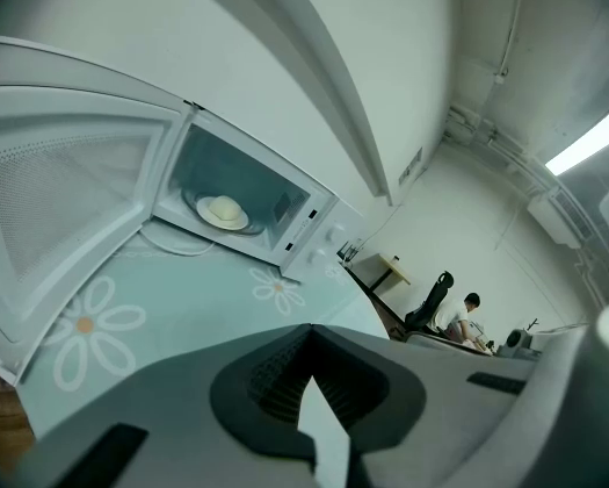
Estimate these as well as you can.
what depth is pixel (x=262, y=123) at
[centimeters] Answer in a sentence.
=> Pixel (x=262, y=123) lies at roughly 66.1 centimeters from the camera.
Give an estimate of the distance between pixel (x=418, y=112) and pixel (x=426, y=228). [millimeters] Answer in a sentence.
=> The straight-line distance between pixel (x=418, y=112) and pixel (x=426, y=228) is 1879 millimeters.
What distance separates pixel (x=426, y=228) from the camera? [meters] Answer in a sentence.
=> Along the camera's viewing axis, pixel (x=426, y=228) is 2.475 meters out.
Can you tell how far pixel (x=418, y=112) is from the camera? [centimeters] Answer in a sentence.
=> Along the camera's viewing axis, pixel (x=418, y=112) is 115.8 centimeters out.
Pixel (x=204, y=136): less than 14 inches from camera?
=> No.
